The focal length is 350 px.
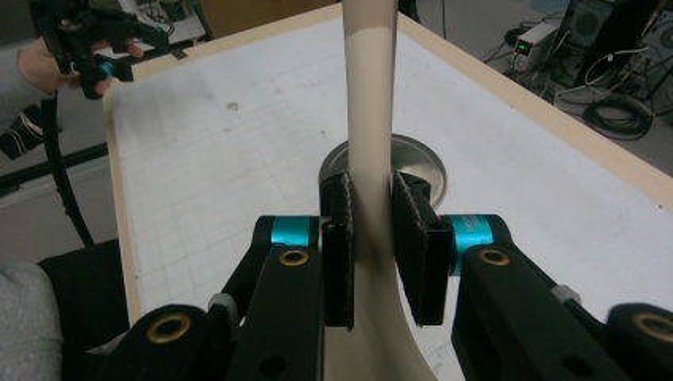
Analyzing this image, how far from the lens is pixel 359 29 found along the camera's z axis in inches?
3.74

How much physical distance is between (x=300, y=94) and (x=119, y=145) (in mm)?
272

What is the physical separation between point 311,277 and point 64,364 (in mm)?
445

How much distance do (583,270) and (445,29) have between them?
1942 mm

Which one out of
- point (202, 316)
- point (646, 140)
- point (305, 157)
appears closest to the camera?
point (202, 316)

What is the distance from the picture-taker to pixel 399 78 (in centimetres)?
53.3

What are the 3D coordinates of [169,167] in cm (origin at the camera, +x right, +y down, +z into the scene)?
(-21.8, -3.1, 45.0)

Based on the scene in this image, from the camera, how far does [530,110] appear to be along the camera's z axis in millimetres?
482

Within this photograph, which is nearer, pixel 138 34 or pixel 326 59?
pixel 138 34

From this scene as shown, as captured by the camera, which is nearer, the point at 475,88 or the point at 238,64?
the point at 475,88

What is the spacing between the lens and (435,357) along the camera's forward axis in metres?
0.269

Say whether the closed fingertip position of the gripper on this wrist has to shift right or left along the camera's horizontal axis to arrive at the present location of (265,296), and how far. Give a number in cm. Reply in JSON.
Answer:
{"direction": "left", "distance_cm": 2.1}

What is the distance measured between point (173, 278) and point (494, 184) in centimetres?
35.0

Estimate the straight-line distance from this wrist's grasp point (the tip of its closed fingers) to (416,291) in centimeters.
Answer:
3.6

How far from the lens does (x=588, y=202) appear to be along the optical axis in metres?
0.346

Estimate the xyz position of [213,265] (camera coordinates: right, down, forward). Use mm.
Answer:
(-124, 76, 349)

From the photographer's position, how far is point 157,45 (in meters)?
0.458

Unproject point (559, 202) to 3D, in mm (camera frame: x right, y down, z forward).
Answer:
(229, 12, 350)

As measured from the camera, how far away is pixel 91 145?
1557 mm

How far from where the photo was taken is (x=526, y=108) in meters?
0.484

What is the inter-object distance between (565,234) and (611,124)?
1.338 meters

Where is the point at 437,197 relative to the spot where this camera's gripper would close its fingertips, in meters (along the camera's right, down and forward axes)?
(0.101, -0.001, 0.260)

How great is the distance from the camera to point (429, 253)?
77 mm

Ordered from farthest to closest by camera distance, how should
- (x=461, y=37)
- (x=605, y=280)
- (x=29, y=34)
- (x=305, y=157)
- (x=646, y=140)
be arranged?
1. (x=29, y=34)
2. (x=461, y=37)
3. (x=646, y=140)
4. (x=305, y=157)
5. (x=605, y=280)

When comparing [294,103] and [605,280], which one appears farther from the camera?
[294,103]

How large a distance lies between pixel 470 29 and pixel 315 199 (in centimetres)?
192.4

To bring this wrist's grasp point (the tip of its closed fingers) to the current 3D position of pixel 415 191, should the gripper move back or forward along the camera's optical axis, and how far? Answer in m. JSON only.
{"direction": "back", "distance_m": 0.018}
